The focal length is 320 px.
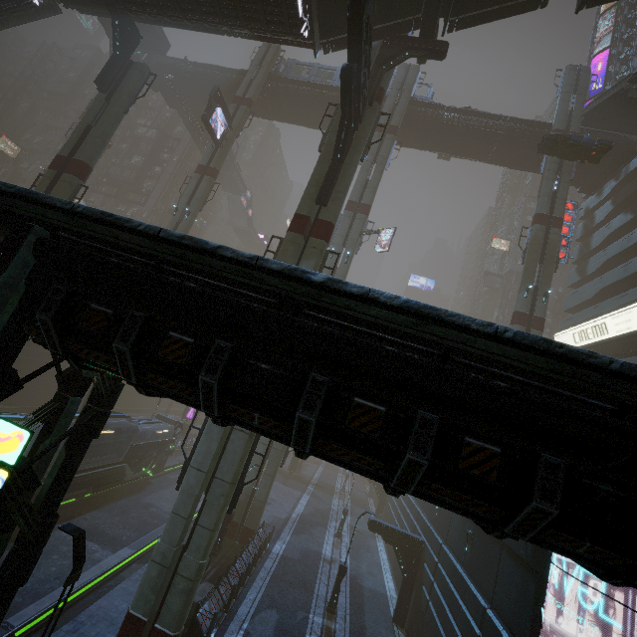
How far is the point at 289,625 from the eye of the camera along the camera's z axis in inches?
633

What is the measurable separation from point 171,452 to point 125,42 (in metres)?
31.6

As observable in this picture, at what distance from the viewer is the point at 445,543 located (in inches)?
698

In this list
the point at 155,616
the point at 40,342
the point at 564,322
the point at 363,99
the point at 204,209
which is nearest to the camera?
the point at 40,342

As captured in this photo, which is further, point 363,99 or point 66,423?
point 363,99

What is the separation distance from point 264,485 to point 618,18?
239 ft

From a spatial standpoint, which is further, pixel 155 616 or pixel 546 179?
pixel 546 179

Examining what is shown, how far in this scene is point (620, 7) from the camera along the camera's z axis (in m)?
42.0

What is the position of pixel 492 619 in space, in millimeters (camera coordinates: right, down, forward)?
(6165, 10686, 11305)

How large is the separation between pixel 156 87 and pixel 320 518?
2146 inches

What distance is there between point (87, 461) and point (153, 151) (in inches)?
2179

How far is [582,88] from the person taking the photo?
29.5 m

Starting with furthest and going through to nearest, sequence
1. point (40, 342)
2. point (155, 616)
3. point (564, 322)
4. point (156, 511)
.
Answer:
point (564, 322) > point (156, 511) > point (155, 616) > point (40, 342)

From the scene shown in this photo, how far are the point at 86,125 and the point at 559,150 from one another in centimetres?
3318

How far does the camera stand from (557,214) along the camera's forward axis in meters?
26.3

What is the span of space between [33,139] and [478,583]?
299 feet

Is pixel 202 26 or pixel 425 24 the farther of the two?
pixel 202 26

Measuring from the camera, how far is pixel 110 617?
1295cm

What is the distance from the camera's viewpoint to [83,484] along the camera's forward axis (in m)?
20.3

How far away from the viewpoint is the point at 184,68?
37.8 meters

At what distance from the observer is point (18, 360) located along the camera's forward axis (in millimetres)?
31500

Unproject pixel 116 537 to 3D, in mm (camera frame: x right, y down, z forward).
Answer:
(-12498, 13609, 19750)

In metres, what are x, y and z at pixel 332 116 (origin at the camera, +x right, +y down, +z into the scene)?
(0.82, -11.48, 18.14)
